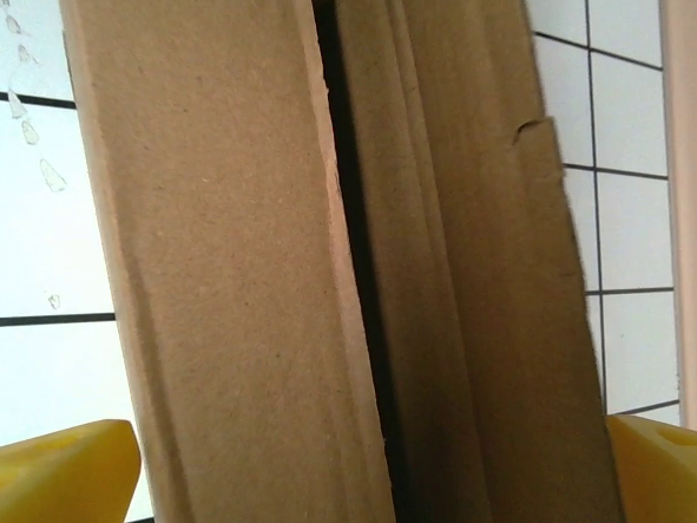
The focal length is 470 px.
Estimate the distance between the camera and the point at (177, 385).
8.5 cm
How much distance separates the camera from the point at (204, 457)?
8.7 cm
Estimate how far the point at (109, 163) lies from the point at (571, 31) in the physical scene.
39.9 cm
